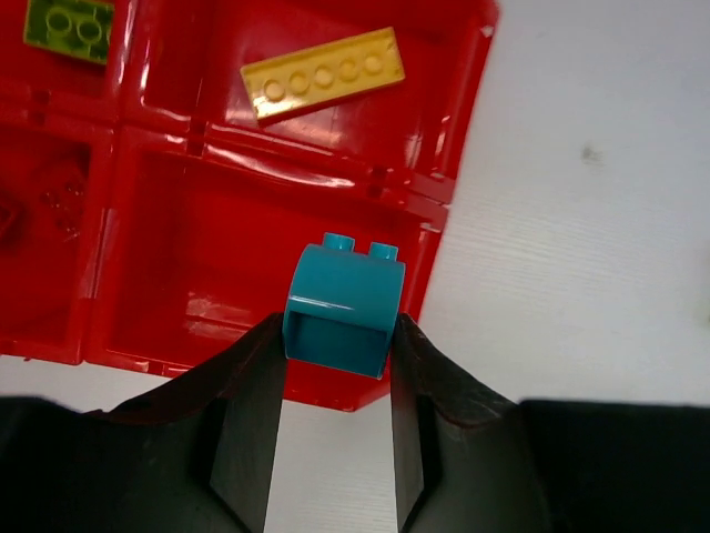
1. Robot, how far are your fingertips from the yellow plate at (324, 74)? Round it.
Approximately 18 centimetres.
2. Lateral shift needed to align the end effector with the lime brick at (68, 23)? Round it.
Left: 15 centimetres.
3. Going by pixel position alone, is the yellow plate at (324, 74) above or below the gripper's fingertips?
Above.
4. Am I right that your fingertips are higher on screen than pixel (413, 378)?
Yes.
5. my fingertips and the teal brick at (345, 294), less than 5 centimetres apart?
Yes.
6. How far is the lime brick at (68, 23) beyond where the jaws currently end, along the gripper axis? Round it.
Approximately 17 centimetres.
